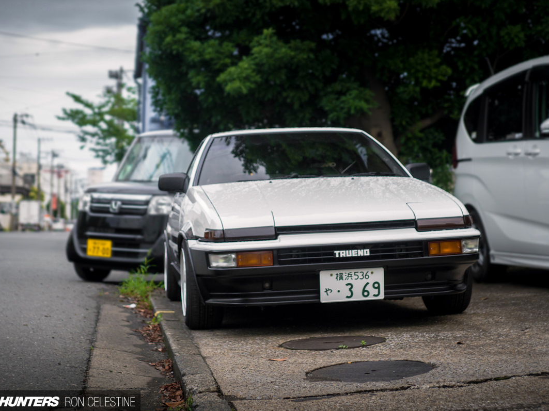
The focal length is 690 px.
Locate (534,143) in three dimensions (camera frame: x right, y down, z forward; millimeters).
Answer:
(2294, -551, 6113)

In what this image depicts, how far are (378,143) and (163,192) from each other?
10.6 feet

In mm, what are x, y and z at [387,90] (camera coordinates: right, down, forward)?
(1868, -1912, 11461)

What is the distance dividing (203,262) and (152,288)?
324 centimetres

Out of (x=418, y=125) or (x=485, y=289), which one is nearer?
(x=485, y=289)

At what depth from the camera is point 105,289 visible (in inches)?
317

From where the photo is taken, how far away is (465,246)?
179 inches

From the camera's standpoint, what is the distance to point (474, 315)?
5121 millimetres

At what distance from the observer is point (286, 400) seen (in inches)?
123

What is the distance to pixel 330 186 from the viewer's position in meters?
5.01

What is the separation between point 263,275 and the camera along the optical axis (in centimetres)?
432

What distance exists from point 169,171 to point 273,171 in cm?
416

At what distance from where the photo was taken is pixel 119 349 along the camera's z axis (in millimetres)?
4710

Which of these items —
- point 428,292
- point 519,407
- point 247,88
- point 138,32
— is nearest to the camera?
point 519,407

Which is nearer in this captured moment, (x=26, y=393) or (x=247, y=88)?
(x=26, y=393)

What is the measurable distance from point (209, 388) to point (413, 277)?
1.75 metres

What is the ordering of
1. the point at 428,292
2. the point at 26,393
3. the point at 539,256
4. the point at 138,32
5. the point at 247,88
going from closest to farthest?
the point at 26,393, the point at 428,292, the point at 539,256, the point at 247,88, the point at 138,32

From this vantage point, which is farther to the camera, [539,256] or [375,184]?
[539,256]

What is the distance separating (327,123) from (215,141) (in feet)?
16.8

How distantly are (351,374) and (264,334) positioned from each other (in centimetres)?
134

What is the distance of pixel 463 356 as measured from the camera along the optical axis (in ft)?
12.5

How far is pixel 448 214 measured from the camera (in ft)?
15.0

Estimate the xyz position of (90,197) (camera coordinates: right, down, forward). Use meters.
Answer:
(-2.28, -0.10, 8.47)
